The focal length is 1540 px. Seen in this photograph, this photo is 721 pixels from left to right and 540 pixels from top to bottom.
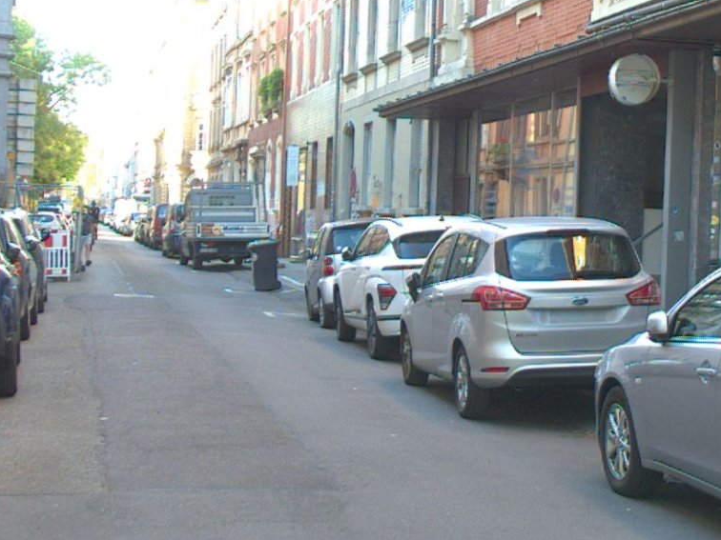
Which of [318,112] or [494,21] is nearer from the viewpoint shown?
[494,21]

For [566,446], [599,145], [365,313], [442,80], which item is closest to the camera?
[566,446]

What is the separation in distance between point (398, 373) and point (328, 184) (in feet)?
97.6

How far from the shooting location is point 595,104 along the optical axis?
834 inches

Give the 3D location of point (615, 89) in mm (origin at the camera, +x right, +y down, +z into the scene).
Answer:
(2944, -1985, 17562)

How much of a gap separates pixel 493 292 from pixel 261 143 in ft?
163

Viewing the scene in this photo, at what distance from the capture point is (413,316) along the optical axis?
15017mm

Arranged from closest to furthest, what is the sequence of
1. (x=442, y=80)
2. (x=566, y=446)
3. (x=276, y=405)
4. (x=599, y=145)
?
(x=566, y=446) → (x=276, y=405) → (x=599, y=145) → (x=442, y=80)

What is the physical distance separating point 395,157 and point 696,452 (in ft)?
95.1

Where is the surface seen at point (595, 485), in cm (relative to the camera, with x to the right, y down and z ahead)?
(146, 127, 956)

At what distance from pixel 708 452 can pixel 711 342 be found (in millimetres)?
559

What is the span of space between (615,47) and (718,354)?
33.6ft

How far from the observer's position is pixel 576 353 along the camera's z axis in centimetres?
1225

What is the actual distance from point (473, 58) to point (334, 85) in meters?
16.9

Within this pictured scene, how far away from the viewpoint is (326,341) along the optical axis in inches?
807

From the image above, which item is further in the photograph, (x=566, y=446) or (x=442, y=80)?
(x=442, y=80)

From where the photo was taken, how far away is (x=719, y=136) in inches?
682

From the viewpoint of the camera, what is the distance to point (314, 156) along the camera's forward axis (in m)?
48.6

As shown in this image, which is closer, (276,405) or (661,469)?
(661,469)

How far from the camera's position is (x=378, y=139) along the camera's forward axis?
1497 inches

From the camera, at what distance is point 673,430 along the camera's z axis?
8.50 meters

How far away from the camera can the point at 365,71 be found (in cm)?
3937

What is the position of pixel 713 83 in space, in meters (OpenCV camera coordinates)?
(4.06, -2.05, 17.46)
